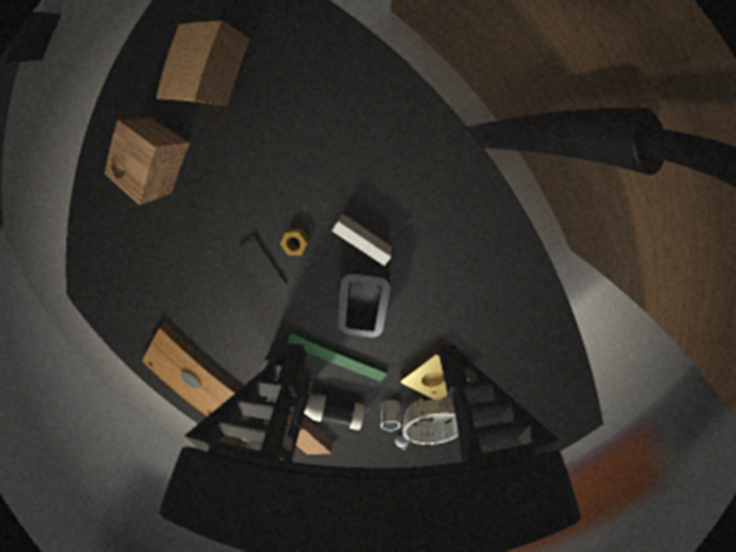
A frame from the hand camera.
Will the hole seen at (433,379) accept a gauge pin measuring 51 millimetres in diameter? no
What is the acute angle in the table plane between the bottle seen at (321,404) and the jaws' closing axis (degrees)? 16
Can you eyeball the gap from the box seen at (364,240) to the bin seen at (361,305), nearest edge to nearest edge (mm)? 11
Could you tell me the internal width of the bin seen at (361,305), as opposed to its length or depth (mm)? 33
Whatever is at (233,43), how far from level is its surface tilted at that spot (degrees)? 90
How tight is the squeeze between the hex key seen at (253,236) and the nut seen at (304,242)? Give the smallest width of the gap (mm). 27
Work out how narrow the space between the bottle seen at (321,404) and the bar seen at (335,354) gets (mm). 65
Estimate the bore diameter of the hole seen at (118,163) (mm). 35
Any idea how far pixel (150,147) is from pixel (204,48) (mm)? 111
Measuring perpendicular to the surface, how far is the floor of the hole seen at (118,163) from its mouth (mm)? 6
